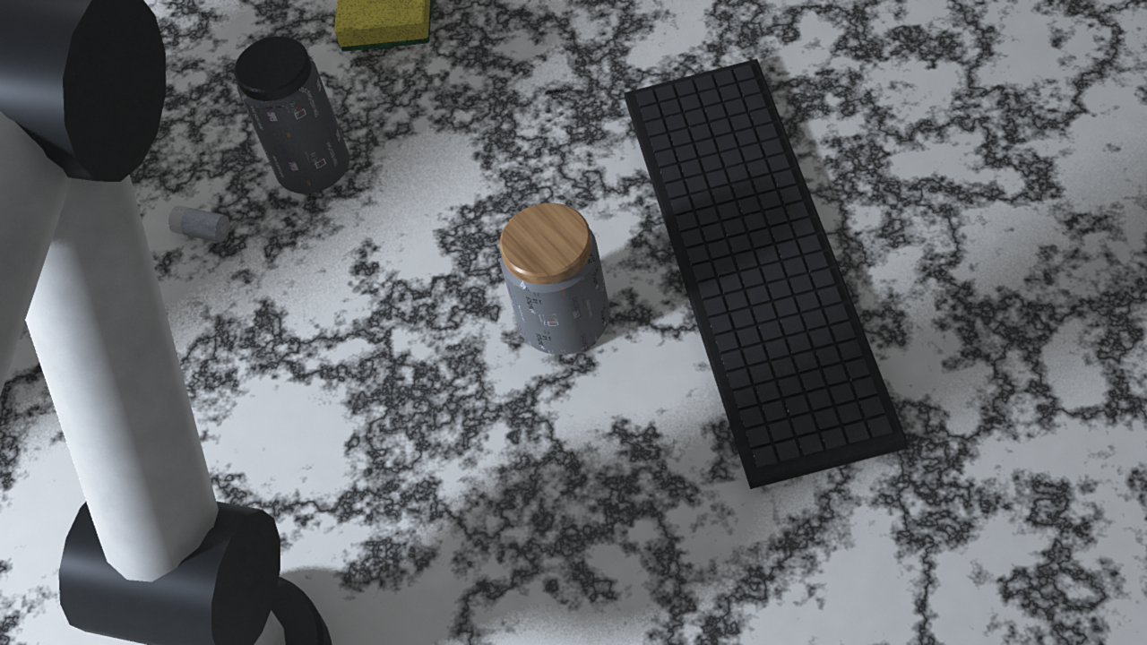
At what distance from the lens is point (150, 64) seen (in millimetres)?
916

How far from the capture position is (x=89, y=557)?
1112mm

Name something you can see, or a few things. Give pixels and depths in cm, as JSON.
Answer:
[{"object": "keyboard", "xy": [762, 278], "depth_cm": 142.3}, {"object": "jar", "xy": [554, 279], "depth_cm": 133.1}]

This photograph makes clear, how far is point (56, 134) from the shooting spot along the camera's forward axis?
85.0 cm

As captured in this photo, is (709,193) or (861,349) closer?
(861,349)

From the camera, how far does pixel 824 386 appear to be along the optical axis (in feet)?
4.44

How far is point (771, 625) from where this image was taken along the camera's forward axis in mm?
1261

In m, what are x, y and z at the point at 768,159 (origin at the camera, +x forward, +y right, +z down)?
(1.491, 0.175, -0.147)

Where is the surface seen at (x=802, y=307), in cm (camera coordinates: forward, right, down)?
(139.7, 19.3, -1.2)

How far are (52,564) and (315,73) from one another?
47.7 cm

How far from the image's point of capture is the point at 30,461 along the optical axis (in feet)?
4.71

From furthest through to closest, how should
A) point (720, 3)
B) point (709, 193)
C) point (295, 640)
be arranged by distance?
1. point (720, 3)
2. point (709, 193)
3. point (295, 640)

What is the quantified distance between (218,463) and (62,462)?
141mm

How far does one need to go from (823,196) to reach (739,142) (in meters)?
0.09

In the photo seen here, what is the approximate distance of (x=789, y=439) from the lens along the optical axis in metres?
1.33

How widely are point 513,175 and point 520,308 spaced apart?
205 millimetres

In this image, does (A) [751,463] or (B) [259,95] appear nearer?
(A) [751,463]

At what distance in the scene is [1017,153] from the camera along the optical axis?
1.48 m
